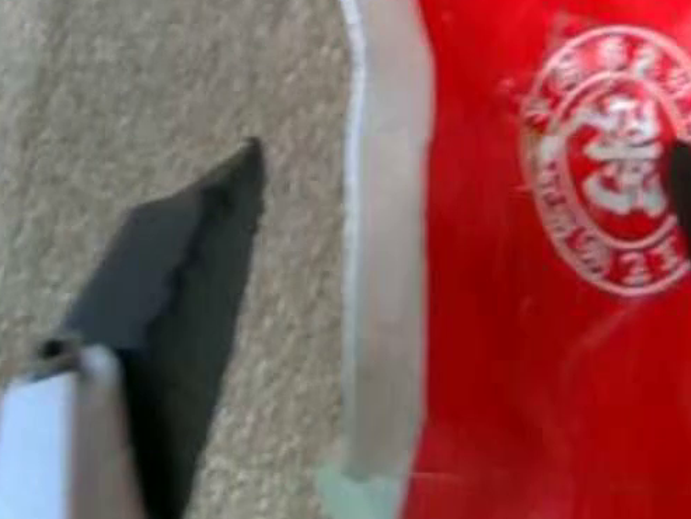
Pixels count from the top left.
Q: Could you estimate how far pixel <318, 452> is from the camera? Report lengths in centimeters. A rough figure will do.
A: approx. 18 centimeters
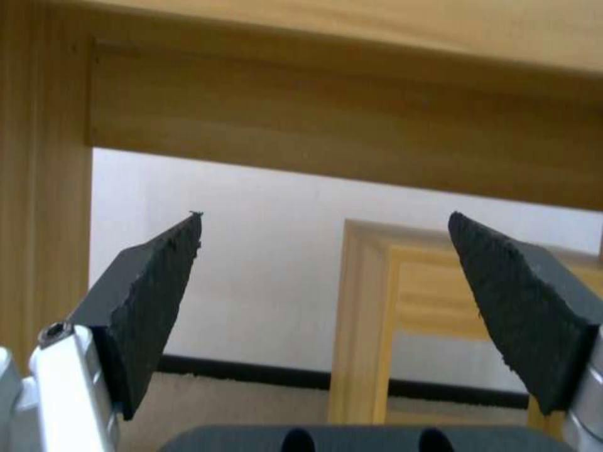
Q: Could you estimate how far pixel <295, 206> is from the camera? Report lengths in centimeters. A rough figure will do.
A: approx. 101 centimeters
